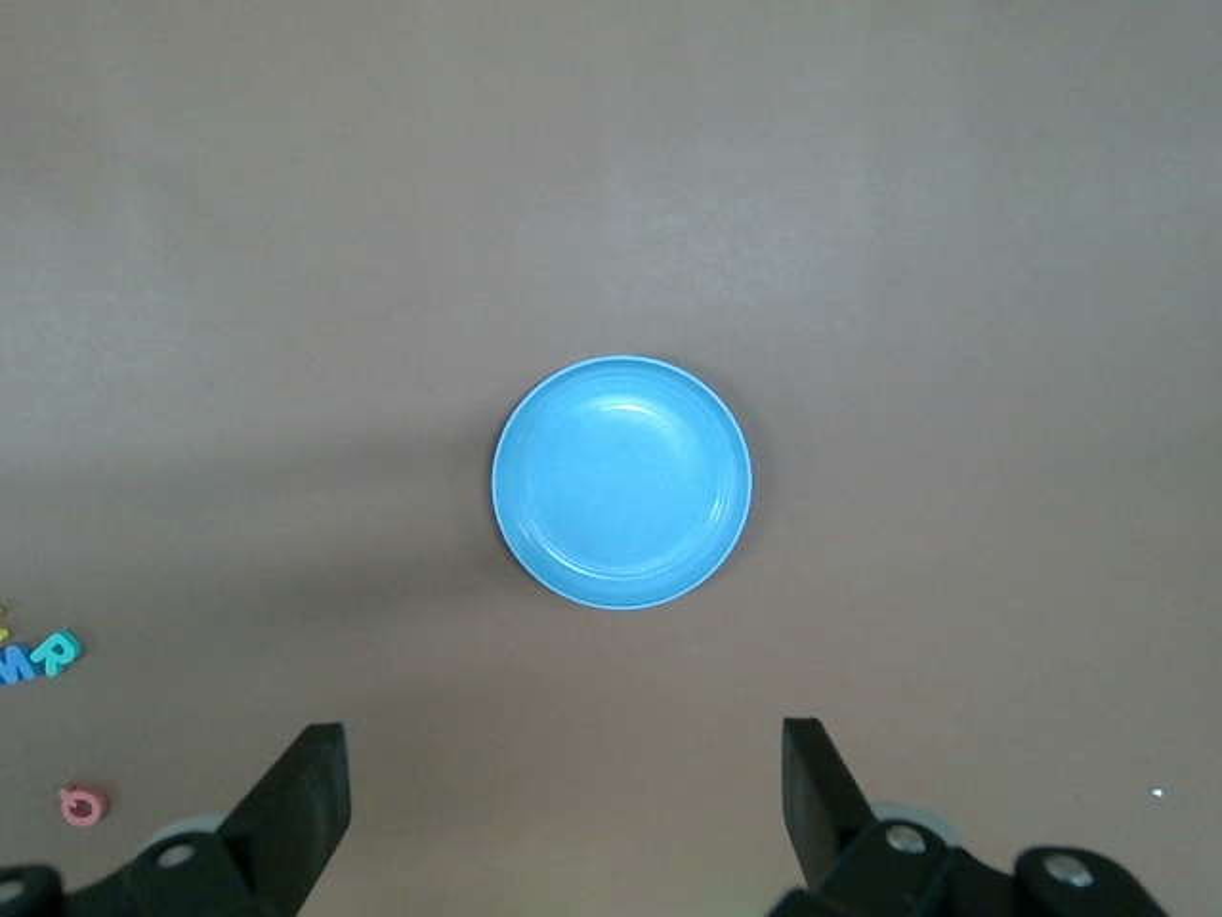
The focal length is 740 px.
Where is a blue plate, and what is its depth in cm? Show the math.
Pixel: (621, 467)
Edges: (493, 482), (751, 482)
Size in the image = 751 - 493 = 258 px
True size: about 19.7 cm
Distance from the camera = focal length * true size / size in the image = 740 * 19.7 / 258 = 56.5 cm
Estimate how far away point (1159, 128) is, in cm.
54.4
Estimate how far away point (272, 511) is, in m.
0.585
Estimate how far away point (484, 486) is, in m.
0.584
